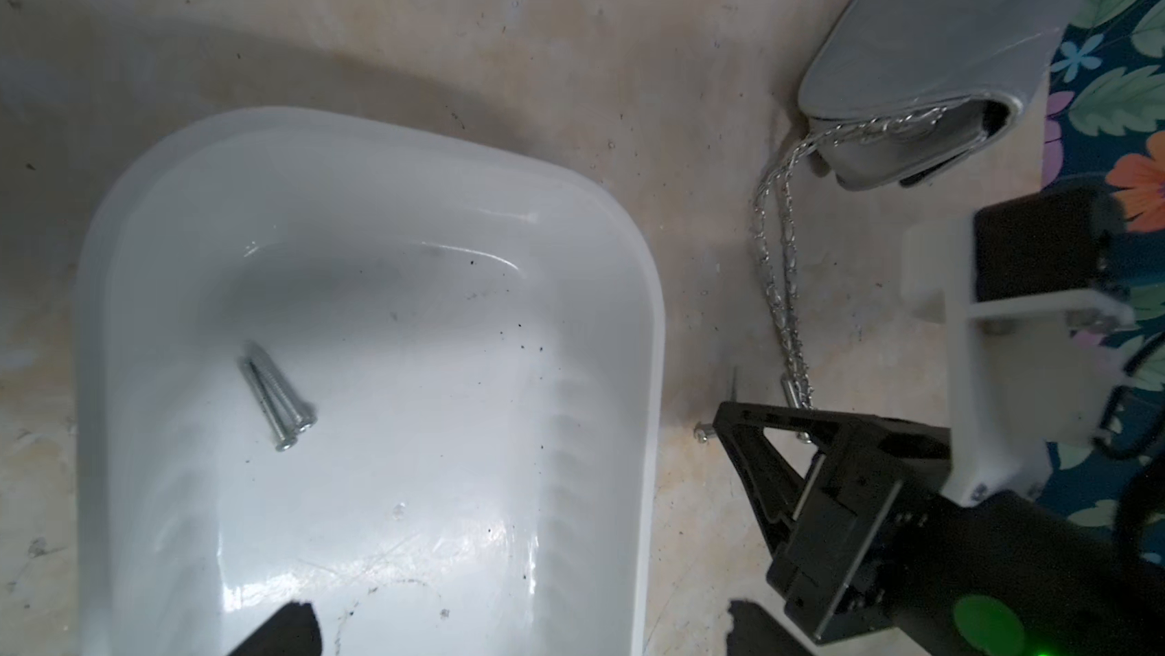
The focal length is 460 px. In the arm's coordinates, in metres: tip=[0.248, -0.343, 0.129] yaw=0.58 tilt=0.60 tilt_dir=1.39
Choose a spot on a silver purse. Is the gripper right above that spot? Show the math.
Silver purse: at (927, 57)
Where the gripper would land: (420, 477)
Gap right in the picture ≈ 0.232 m
Gap up in the picture ≈ 0.182 m
Picture right, in the arm's axes = (cos(yaw), sin(yaw)) = (cos(0.58), sin(0.58)) = (0.836, 0.548)
Picture up, in the arm's axes = (-sin(yaw), cos(yaw)) = (-0.548, 0.836)
Move = gap right × picture right + gap up × picture up = 0.232 × (0.836, 0.548) + 0.182 × (-0.548, 0.836) = (0.094, 0.279) m
Target = tip + move = (0.248, -0.343) + (0.094, 0.279) = (0.342, -0.064) m
Distance to move = √(0.094² + 0.279²) = 0.294 m
Lined up (within 0.02 m)? 0.294 ≥ 0.02, so no
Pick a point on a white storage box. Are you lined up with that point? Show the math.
White storage box: at (388, 136)
Where the gripper would land: (420, 477)
Gap right in the picture ≈ -0.020 m
Gap up in the picture ≈ 0.109 m
Picture right, in the arm's axes = (cos(yaw), sin(yaw)) = (cos(0.58), sin(0.58)) = (0.836, 0.548)
Picture up, in the arm's axes = (-sin(yaw), cos(yaw)) = (-0.548, 0.836)
Move = gap right × picture right + gap up × picture up = -0.020 × (0.836, 0.548) + 0.109 × (-0.548, 0.836) = (-0.076, 0.080) m
Target = tip + move = (0.248, -0.343) + (-0.076, 0.080) = (0.172, -0.263) m
Distance to move = √((-0.076)² + 0.080²) = 0.110 m
Lined up (within 0.02 m)? 0.110 ≥ 0.02, so no
